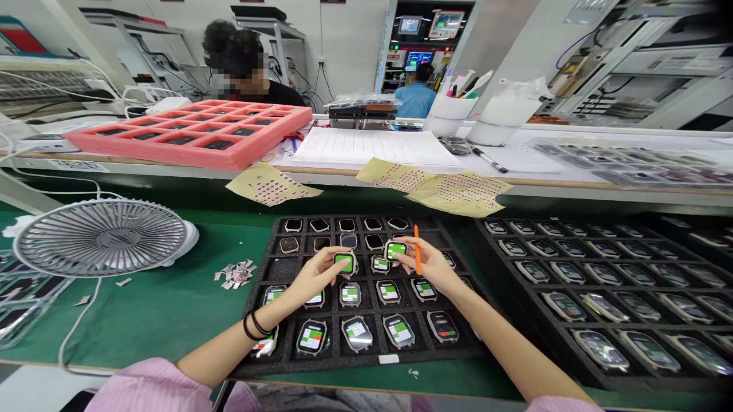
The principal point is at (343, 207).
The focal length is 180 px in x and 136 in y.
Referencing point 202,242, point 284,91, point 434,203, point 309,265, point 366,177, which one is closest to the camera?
point 309,265

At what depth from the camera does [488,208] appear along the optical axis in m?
0.36

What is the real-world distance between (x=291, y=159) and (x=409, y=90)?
2.21 m

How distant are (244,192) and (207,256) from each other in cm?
22.7

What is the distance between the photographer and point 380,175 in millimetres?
311

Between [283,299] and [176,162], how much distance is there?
1.102ft

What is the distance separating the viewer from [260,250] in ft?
1.44

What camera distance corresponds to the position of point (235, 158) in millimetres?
276

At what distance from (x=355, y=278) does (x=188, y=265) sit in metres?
0.37

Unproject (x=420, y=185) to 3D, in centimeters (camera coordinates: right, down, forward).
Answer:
(13.9, -5.2, 32.9)

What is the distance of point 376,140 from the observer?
404mm

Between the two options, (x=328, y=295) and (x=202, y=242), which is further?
(x=202, y=242)

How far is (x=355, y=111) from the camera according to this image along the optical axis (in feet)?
1.42

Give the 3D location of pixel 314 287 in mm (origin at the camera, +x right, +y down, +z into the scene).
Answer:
(-41, 154, 266)

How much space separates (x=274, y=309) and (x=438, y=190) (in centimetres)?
36.6

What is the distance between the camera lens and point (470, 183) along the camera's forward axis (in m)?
0.32

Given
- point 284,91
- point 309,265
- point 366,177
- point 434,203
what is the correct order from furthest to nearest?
1. point 284,91
2. point 434,203
3. point 366,177
4. point 309,265

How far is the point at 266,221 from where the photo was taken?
52.3 centimetres

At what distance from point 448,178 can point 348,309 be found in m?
0.34

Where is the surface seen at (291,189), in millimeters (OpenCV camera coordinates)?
(-104, -46, 364)

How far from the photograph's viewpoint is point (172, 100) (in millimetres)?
535

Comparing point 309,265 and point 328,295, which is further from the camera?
point 328,295
